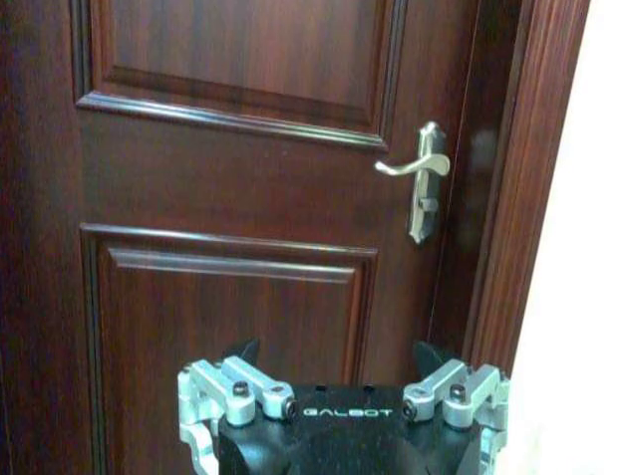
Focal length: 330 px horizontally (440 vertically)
camera distance: the spot at pixel <101, 145> less than the spot at pixel <102, 456>? Return a boolean. -> true
camera distance: the spot at pixel <236, 58> less than the spot at pixel <541, 450>? Return a boolean. -> true
Checking: how far is the spot at pixel <327, 320> from my camera right now? -> 549mm
Distance from the spot at pixel <327, 320> to the spot at pixel <321, 264>? -> 76mm
